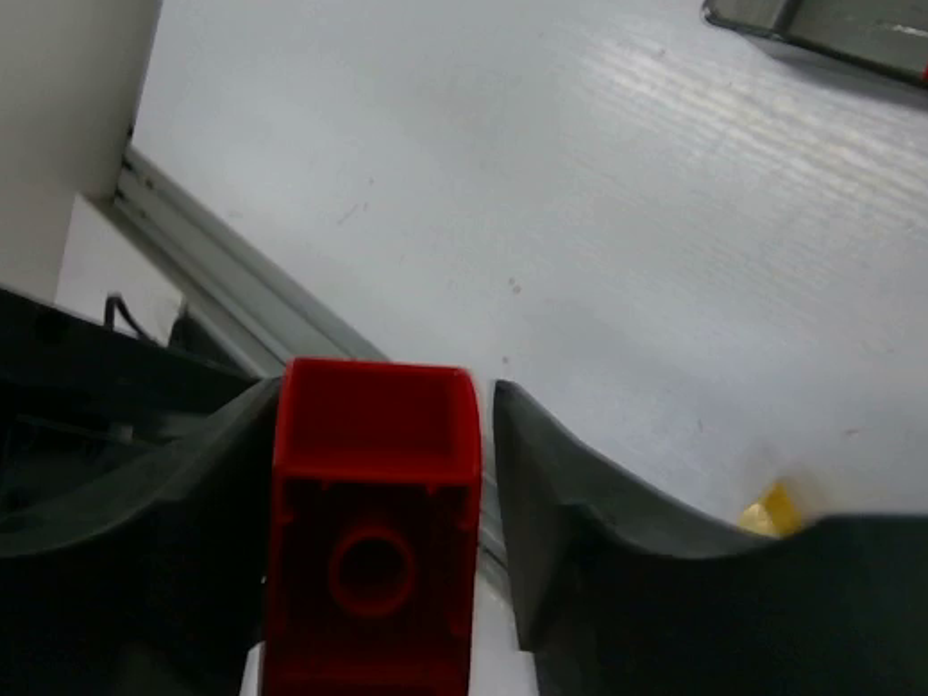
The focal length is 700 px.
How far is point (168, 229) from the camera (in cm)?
57.5
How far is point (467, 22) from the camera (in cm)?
37.8
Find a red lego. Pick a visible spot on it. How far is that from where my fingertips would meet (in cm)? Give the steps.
Where the fingertips would meet: at (388, 396), depth ~ 14.9 cm
Red lego: at (374, 526), depth ~ 11.1 cm
Forward = object depth - fingertip depth = 11.1 - 14.9 = -3.8 cm
Right of the fingertips ~ -0.1 cm
Down from the fingertips ~ 1.6 cm
Distance = sqrt(forward**2 + right**2 + down**2) = sqrt((-3.8)**2 + (-0.1)**2 + 1.6**2) = 4.1 cm
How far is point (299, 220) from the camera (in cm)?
47.4
